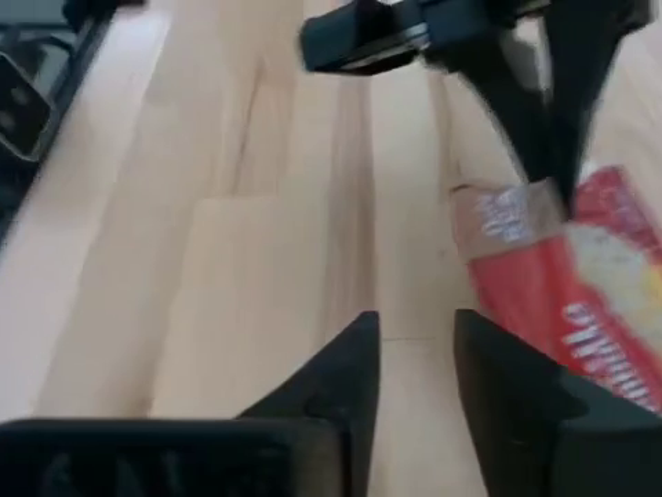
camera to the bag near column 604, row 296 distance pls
5.8 inches
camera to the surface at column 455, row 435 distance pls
6.7 inches
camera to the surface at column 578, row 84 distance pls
5.6 inches
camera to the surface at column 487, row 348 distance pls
3.2 inches
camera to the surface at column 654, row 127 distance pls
9.4 inches
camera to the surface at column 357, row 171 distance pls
9.6 inches
